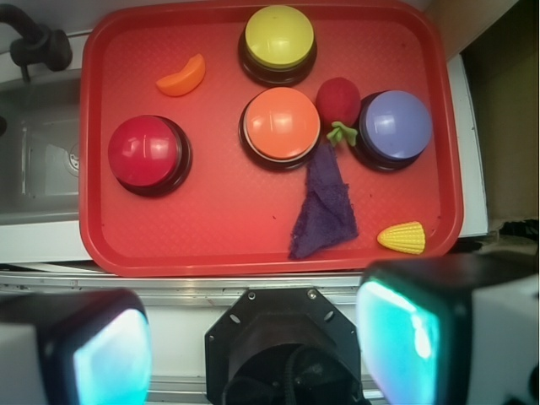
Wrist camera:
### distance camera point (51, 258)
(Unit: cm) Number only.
29.5

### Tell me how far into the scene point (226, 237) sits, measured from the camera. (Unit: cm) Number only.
30.0

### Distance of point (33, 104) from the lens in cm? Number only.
31.8

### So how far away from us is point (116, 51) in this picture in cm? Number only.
31.1

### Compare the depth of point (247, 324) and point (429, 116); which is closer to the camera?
point (247, 324)

